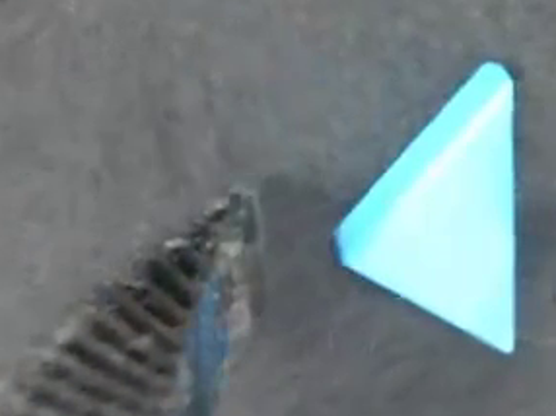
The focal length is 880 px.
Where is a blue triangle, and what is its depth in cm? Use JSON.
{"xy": [430, 232], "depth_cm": 13.5}
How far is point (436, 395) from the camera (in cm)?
15.6
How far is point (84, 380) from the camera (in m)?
0.091
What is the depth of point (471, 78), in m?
0.130
